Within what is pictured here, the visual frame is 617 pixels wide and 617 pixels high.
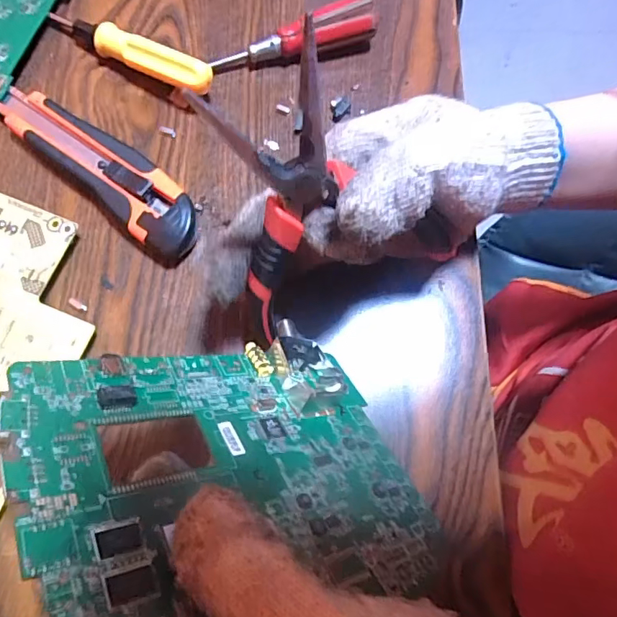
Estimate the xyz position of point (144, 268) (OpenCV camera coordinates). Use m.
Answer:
(-0.097, -0.024, 0.286)

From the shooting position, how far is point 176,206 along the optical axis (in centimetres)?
28.1

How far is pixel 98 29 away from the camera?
0.309 meters

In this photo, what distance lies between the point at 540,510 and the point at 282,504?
149 mm

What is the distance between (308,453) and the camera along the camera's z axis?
0.207 meters

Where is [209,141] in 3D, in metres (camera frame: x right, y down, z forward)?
(-0.064, -0.107, 0.315)

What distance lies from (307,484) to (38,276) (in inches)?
7.40

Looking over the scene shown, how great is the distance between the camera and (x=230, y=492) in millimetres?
146

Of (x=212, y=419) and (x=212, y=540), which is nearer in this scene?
(x=212, y=540)

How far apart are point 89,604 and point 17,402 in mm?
69

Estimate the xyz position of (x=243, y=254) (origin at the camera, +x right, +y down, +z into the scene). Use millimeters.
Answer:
(-29, -24, 221)

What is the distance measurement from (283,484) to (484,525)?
13.1 centimetres

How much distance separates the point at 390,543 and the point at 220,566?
0.084 meters

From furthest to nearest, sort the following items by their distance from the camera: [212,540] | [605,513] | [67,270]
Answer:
[67,270], [605,513], [212,540]

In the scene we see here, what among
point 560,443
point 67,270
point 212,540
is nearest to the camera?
point 212,540

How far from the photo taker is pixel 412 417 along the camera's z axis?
27.3 centimetres

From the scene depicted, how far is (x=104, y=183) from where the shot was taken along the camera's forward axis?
0.929 ft

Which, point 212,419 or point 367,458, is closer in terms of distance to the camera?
point 212,419

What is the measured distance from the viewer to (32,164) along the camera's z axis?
29.9cm

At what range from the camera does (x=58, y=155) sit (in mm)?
287

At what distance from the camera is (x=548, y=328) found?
1.488ft

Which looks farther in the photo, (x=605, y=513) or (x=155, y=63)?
(x=155, y=63)

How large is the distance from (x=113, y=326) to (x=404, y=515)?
0.180 metres
